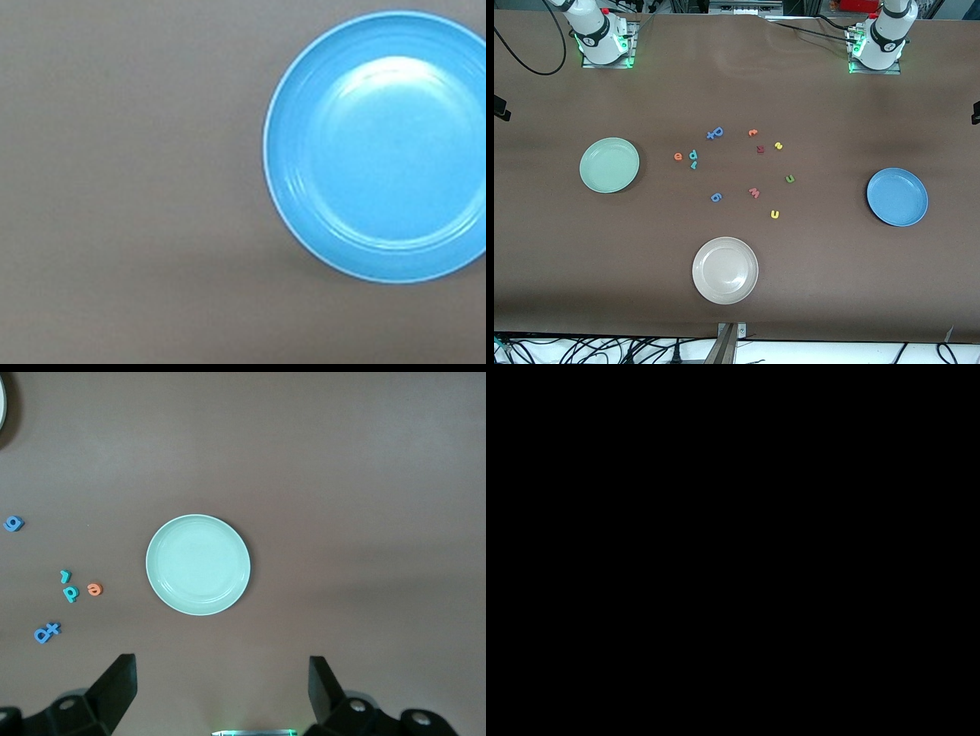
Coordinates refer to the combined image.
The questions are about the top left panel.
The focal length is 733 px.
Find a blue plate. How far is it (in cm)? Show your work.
Pixel: (400, 147)
Edges: (399, 12), (399, 284)
Apparent size = 284 − 12 = 272 px
True size ≈ 19.7 cm
Distance from the camera = focal length × true size / apparent size = 733 × 19.7 / 272 = 53.1 cm
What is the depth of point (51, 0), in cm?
54.0
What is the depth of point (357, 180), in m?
0.556
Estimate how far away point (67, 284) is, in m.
0.594
